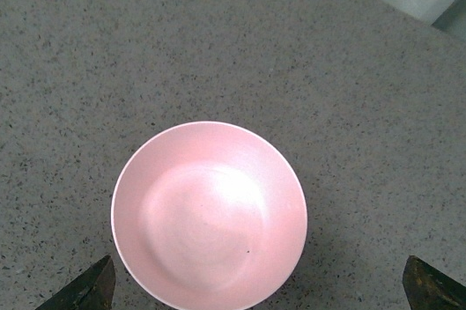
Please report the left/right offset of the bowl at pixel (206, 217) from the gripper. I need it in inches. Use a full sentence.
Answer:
The side offset from the fingertips to the bowl at pixel (206, 217) works out to 0.8 in left.
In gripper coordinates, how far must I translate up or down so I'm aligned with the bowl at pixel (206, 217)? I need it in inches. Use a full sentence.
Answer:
The gripper's vertical error to the bowl at pixel (206, 217), expressed in its own frame, is 3.1 in down.
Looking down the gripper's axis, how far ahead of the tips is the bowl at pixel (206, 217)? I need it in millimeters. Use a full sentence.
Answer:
Along the tool axis, the bowl at pixel (206, 217) sits beyond the tool tip by 136 mm.
